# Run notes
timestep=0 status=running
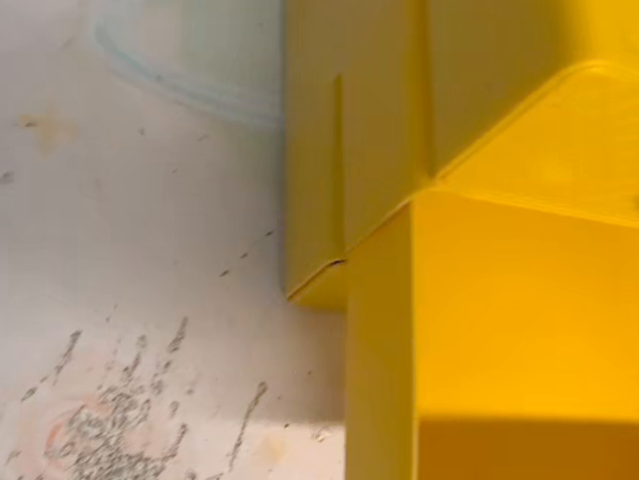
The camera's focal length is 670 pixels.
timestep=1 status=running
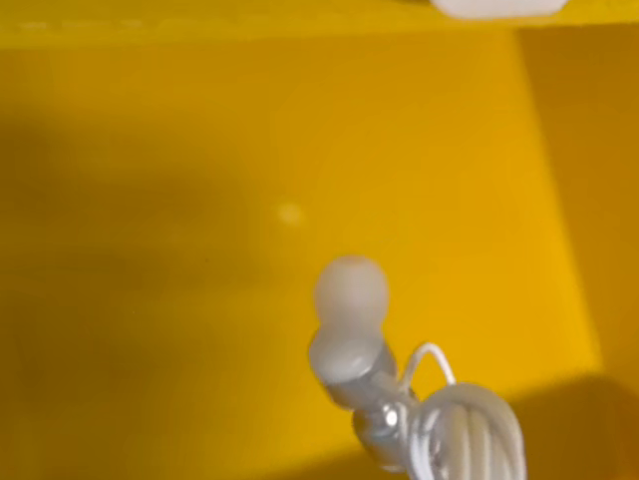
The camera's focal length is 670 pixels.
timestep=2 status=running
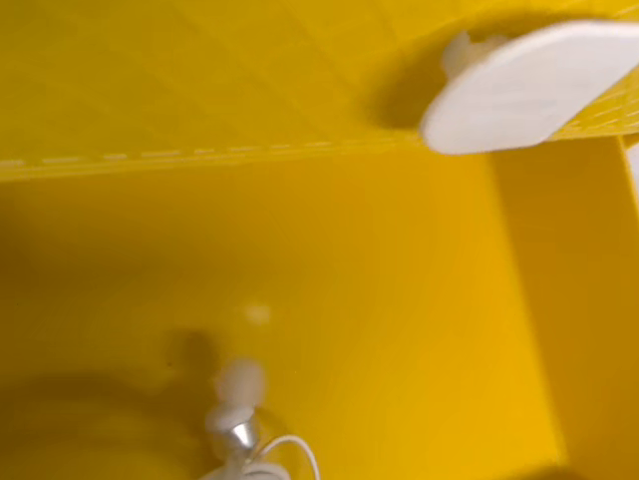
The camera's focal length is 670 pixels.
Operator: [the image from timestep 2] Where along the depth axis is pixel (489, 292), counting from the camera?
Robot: Measured from the camera, pixel (489, 292) is 23.0 cm away.
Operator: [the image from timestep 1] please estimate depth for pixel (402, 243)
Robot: Pixel (402, 243) is at a depth of 20.9 cm.
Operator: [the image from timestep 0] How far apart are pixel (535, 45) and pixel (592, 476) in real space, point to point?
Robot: The straight-line distance between pixel (535, 45) and pixel (592, 476) is 19.4 cm.
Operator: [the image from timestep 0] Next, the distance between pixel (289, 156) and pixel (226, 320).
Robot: The direct distance between pixel (289, 156) and pixel (226, 320) works out to 8.4 cm.
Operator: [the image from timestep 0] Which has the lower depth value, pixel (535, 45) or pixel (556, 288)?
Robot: Of pixel (535, 45) and pixel (556, 288), the one in front from the camera's view is pixel (535, 45).
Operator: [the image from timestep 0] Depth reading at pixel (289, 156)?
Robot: Measured from the camera, pixel (289, 156) is 35.7 cm away.
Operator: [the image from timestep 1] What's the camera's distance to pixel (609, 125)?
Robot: The image puts pixel (609, 125) at a depth of 20.4 cm.
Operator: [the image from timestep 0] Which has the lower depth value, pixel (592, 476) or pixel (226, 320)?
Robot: Of pixel (592, 476) and pixel (226, 320), the shallower in depth is pixel (592, 476).
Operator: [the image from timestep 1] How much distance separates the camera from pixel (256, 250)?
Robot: In camera coordinates, pixel (256, 250) has a depth of 19.4 cm.
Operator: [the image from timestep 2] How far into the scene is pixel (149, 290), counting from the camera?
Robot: From the lens, pixel (149, 290) is about 18.4 cm away.
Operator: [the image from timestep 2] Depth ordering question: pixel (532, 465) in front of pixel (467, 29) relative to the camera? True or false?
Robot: False
